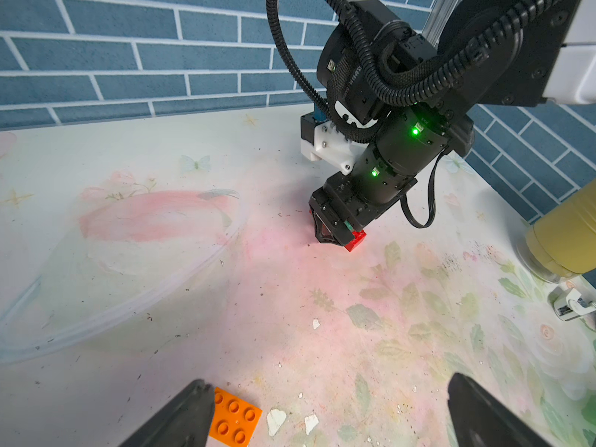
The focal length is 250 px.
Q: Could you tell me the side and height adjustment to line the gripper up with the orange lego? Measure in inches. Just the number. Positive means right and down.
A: (-3.2, +5.6)
